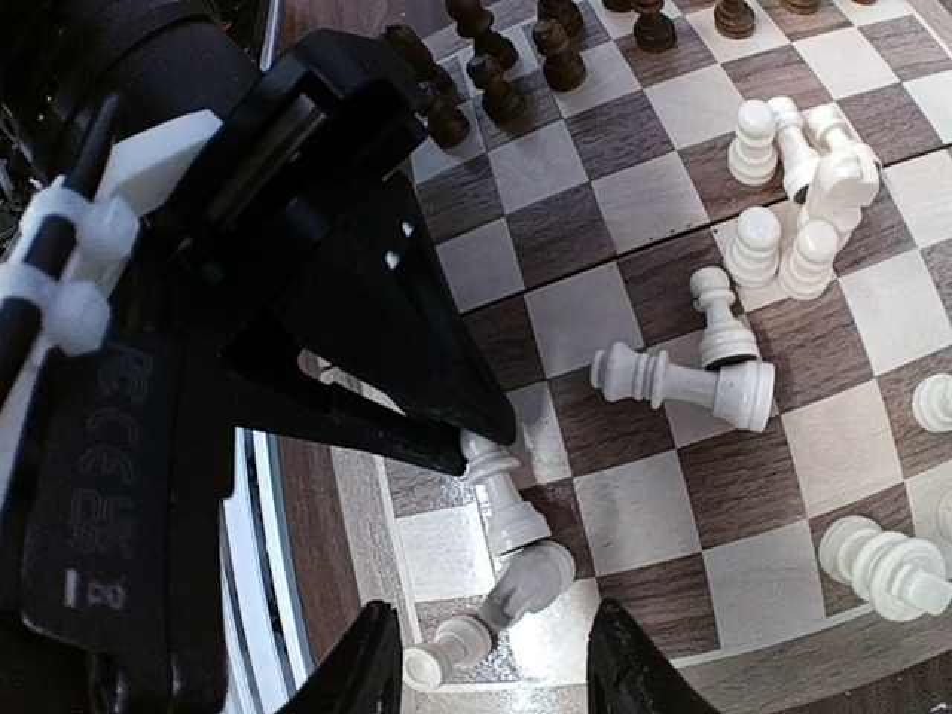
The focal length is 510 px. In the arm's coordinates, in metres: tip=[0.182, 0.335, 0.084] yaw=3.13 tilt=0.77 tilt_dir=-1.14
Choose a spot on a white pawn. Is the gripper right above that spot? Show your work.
White pawn: pixel (729, 342)
Spot straight below the gripper: (520, 605)
Gap right in the image ≈ 0.052 m
Gap up in the image ≈ 0.061 m
Image right, in the arm's axes = (cos(yaw), sin(yaw)) = (cos(3.13), sin(3.13)) = (-1.000, 0.012)
Image up, in the arm's axes = (-sin(yaw), cos(yaw)) = (-0.012, -1.000)
Move = gap right × image right + gap up × image up = 0.052 × (-1.000, 0.012) + 0.061 × (-0.012, -1.000) = (-0.053, -0.060) m
Goal = tip + move = (0.182, 0.335) + (-0.053, -0.060) = (0.129, 0.275) m
Distance to move = √((-0.053)² + (-0.060)²) = 0.080 m
Lined up (within 0.02 m)? 0.080 ≥ 0.02, so no
